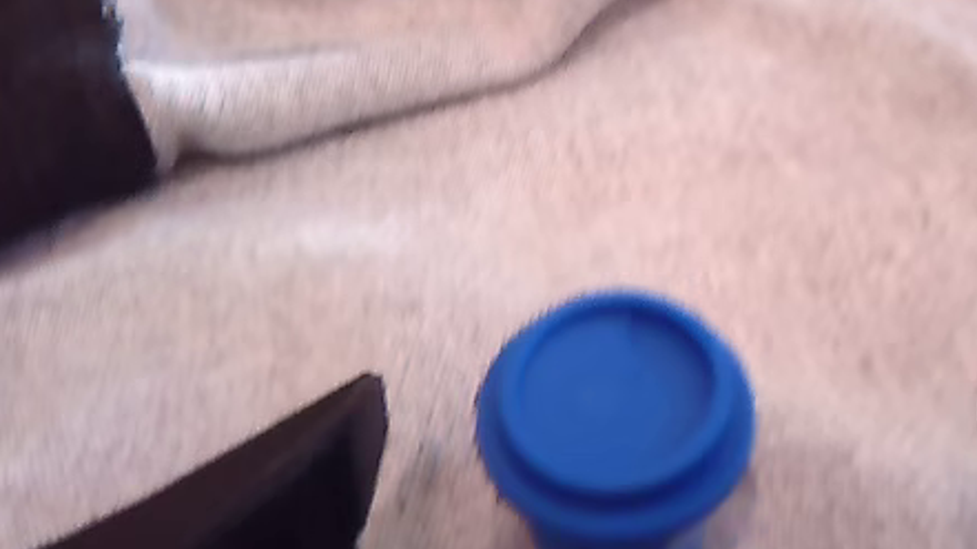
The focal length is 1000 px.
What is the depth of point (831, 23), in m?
0.272
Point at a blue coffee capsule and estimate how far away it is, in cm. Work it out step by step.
Pixel: (614, 439)
Edge pixels: (516, 512), (743, 365)
Size in pixels = √((743 − 516)² + (512 − 365)²) = 270 px
Real size ≈ 3.4 cm
Depth = focal length × real size ÷ size in pixels = 1000 × 3.4 ÷ 270 = 12.6 cm
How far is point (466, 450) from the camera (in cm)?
17.1
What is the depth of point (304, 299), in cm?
19.8
